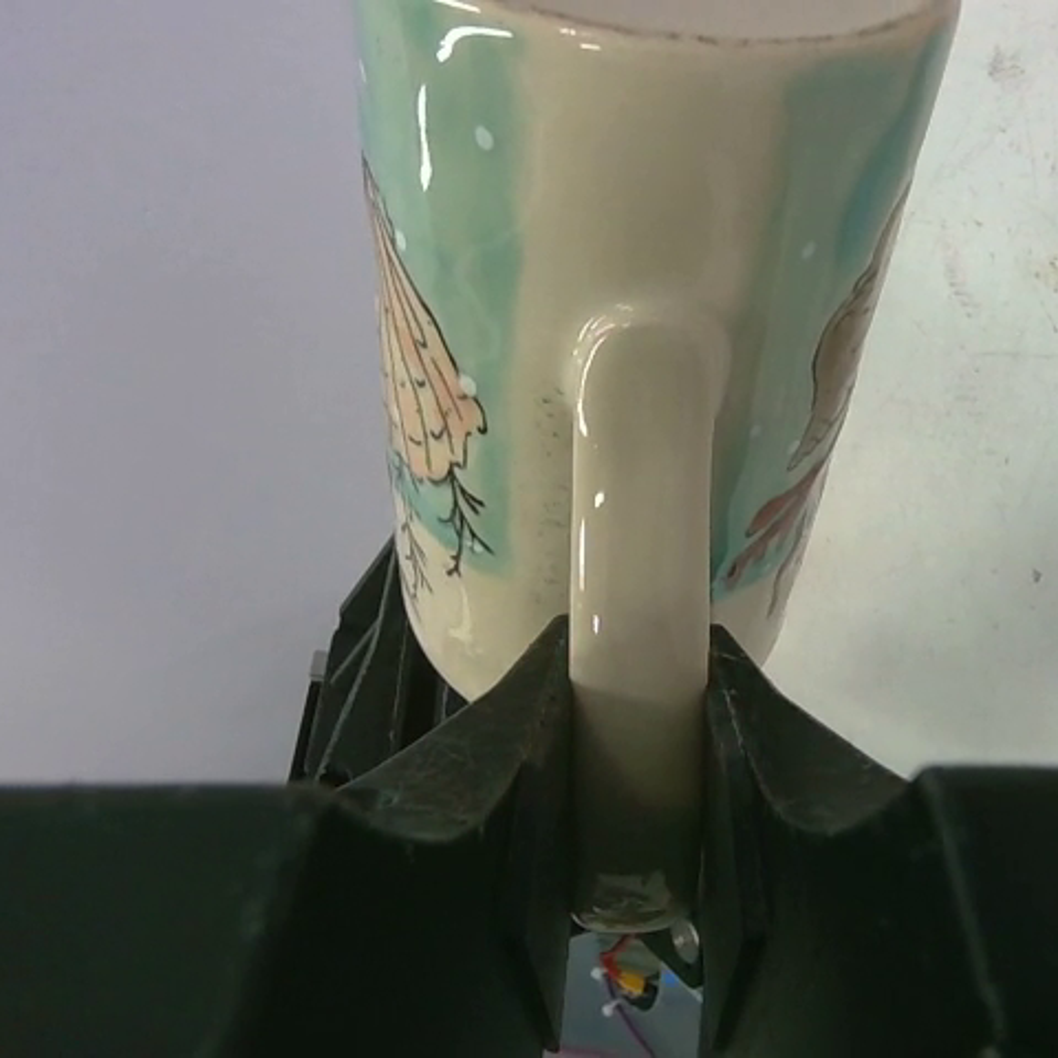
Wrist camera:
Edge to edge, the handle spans 18 mm.
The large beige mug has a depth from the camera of 102 mm.
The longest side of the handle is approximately 82 mm.
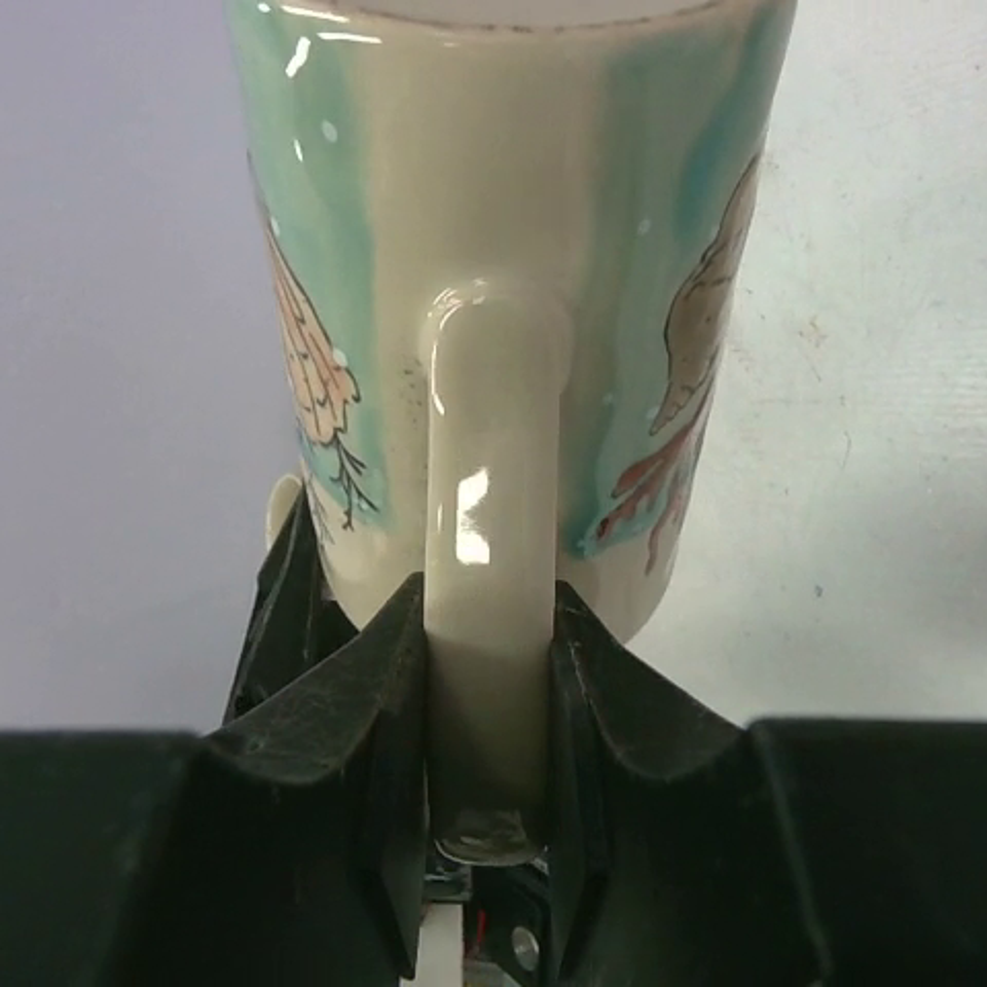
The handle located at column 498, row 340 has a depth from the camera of 114 mm.
